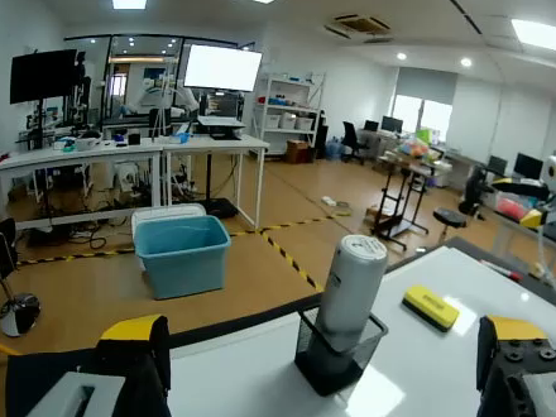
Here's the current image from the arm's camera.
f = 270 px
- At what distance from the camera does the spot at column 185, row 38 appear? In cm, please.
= 457.7
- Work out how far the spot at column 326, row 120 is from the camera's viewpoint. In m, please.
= 5.268
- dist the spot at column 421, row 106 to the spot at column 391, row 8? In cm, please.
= 272.9
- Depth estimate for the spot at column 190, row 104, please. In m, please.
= 2.687
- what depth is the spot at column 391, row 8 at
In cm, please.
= 247.4
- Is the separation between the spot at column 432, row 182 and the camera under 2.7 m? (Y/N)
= N
